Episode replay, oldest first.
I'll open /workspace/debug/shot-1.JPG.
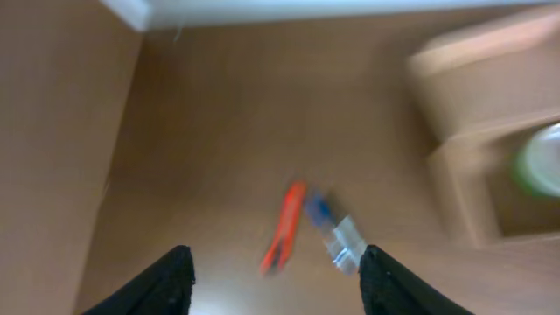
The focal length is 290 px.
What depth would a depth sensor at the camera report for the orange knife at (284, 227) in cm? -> 47.9 centimeters
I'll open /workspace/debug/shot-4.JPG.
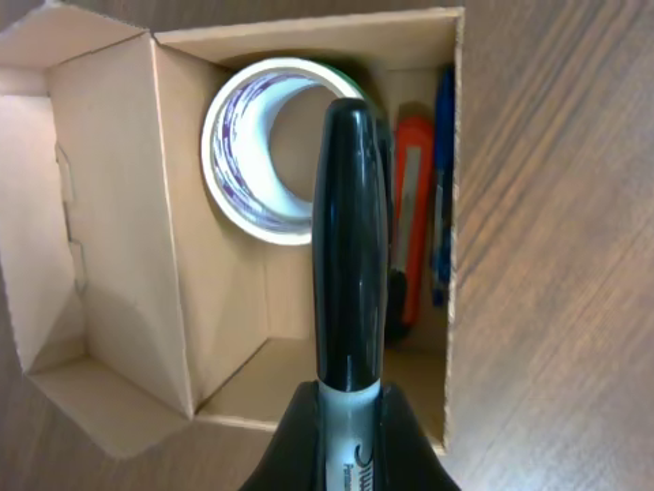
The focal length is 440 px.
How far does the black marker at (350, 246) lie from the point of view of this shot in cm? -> 7.4 centimeters
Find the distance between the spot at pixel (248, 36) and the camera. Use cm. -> 18.8 centimeters
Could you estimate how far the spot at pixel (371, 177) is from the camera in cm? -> 7.3 centimeters
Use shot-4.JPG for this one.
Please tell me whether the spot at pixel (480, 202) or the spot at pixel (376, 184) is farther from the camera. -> The spot at pixel (480, 202)
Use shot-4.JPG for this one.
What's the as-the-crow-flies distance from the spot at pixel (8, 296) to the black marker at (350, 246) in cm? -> 30.5 centimeters
